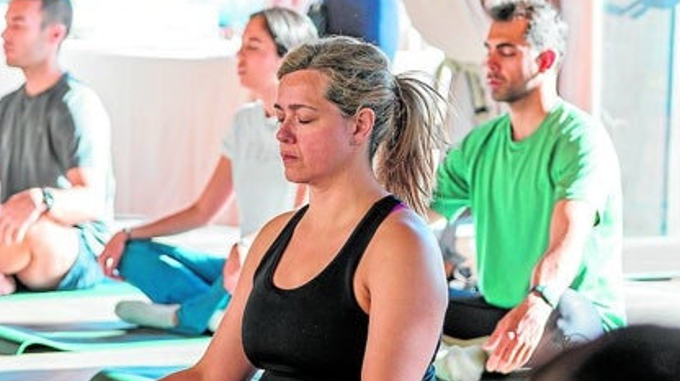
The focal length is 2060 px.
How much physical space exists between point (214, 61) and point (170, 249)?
246cm

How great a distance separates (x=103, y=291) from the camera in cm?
678

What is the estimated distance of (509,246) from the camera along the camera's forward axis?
526 cm

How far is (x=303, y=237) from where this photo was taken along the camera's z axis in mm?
3257

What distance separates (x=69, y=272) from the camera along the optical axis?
264 inches

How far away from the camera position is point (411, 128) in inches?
134

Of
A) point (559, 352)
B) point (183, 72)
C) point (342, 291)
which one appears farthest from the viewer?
point (183, 72)

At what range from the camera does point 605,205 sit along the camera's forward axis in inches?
199

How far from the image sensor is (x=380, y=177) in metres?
3.41

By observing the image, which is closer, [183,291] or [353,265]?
[353,265]

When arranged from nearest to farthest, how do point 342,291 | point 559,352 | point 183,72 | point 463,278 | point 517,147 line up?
point 559,352
point 342,291
point 517,147
point 463,278
point 183,72

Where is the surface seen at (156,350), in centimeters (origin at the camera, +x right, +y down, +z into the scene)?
(-51, 44, 568)

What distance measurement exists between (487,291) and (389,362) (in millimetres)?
2394

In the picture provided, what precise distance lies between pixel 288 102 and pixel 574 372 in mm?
2163

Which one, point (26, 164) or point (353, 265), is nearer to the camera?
point (353, 265)

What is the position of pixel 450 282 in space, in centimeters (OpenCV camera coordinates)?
(32, 27, 599)

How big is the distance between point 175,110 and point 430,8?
1903 millimetres

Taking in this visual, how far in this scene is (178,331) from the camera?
603 cm

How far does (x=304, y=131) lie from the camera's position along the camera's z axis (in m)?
3.30

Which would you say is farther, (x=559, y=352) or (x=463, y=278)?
(x=463, y=278)

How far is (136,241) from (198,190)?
243 centimetres

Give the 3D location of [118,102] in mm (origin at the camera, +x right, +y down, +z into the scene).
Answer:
(-928, -370, 8623)

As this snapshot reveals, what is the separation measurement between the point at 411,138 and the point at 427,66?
212 inches
